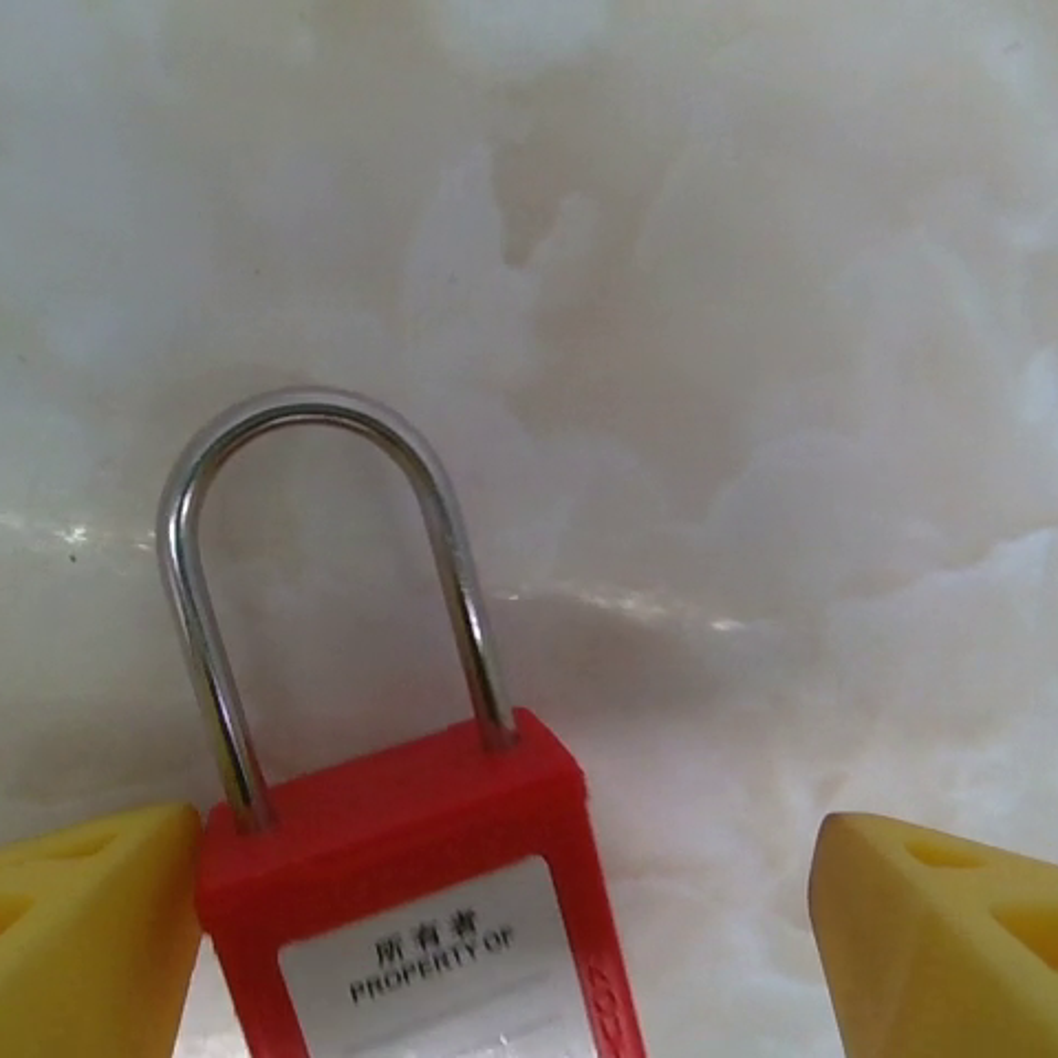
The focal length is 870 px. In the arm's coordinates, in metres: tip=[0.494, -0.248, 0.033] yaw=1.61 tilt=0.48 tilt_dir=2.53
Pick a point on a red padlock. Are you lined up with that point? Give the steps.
Red padlock: pixel (400, 880)
Spot straight below the gripper: (510, 852)
Error right in the image ≈ -0.014 m
Error up in the image ≈ 0.002 m
Image right, in the arm's axes = (cos(yaw), sin(yaw)) = (cos(1.61), sin(1.61)) = (-0.039, 0.999)
Image up, in the arm's axes = (-sin(yaw), cos(yaw)) = (-0.999, -0.039)
Move = error right × image right + error up × image up = -0.014 × (-0.039, 0.999) + 0.002 × (-0.999, -0.039) = (-0.001, -0.014) m
Target = tip + move = (0.494, -0.248) + (-0.001, -0.014) = (0.493, -0.262) m
Length of the move = √((-0.001)² + (-0.014)²) = 0.014 m
Lined up (within 0.02 m)? 0.014 < 0.02, so yes
